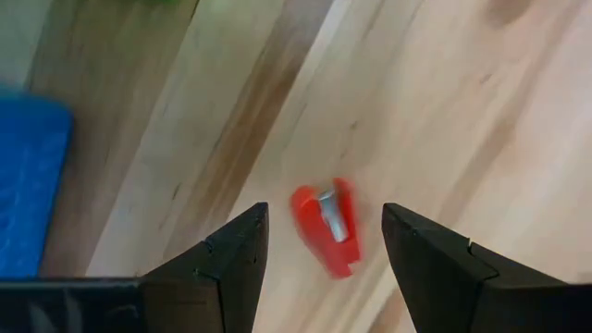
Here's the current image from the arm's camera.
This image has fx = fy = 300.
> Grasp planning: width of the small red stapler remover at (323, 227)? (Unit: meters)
around 0.024m
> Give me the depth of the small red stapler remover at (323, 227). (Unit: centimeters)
around 12.0cm
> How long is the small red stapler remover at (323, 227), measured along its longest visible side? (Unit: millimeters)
around 36mm
